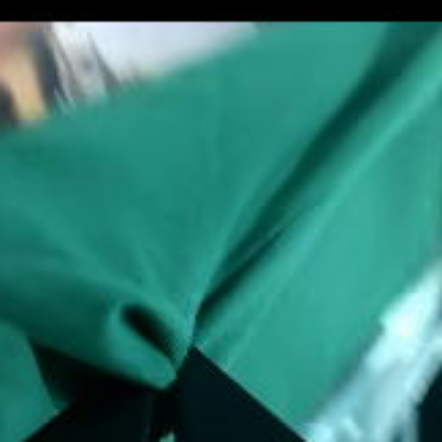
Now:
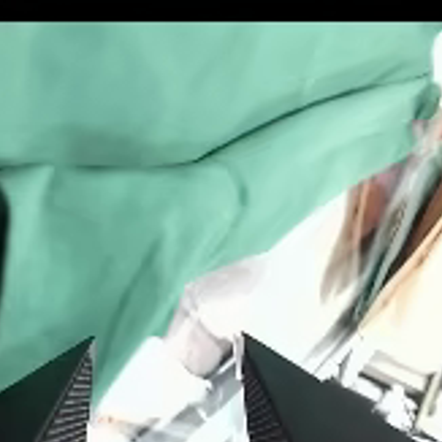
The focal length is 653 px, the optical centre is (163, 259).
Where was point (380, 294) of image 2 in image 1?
out of view
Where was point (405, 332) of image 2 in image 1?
out of view
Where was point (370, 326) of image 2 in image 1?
out of view
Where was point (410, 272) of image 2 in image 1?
out of view
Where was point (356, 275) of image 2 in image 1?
out of view
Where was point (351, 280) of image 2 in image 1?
out of view
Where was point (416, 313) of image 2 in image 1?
out of view
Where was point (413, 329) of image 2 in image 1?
out of view
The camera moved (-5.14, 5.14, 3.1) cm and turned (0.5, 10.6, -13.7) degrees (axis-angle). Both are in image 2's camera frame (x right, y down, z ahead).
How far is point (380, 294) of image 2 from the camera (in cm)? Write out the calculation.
Same point in image 1: out of view, so can't triangulate
Depth ≈ 90.2 cm
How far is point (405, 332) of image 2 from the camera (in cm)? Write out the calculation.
Same point in image 1: out of view, so can't triangulate
Depth ≈ 89.4 cm
